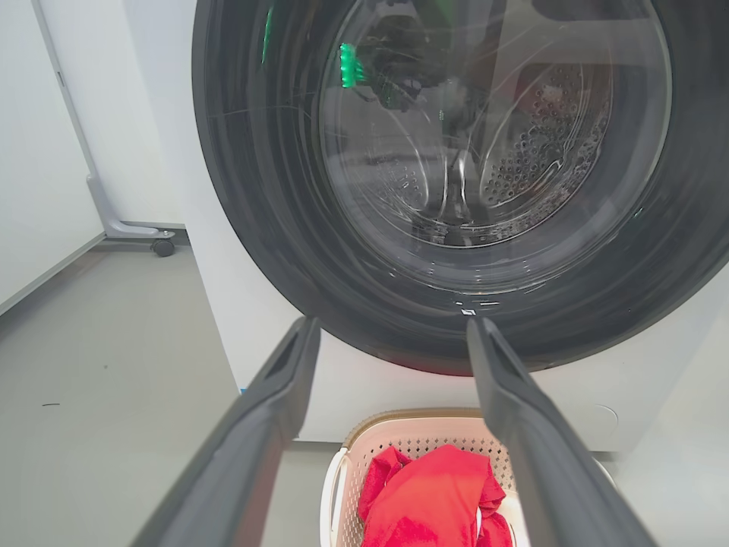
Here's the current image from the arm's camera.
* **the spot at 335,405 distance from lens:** 50 cm.
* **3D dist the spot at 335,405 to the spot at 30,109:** 93 cm.
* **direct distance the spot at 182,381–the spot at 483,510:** 50 cm.
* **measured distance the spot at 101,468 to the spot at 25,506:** 8 cm.
